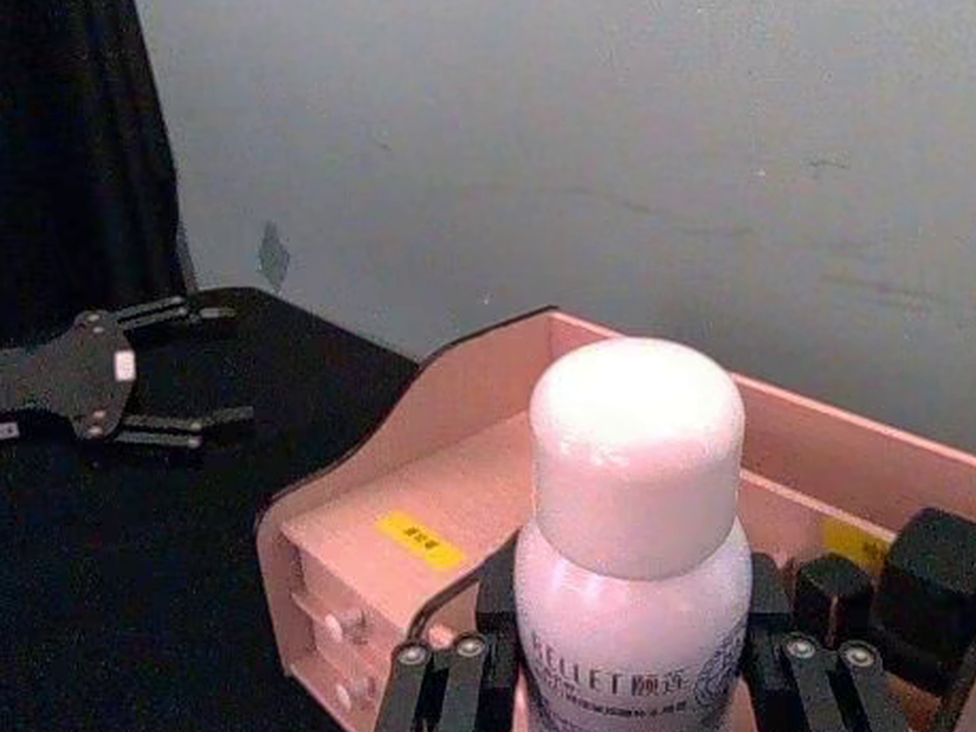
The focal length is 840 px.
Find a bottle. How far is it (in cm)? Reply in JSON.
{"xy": [630, 554], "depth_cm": 12.1}
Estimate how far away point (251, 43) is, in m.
0.780
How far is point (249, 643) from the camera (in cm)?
42.3
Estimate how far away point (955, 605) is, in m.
0.239
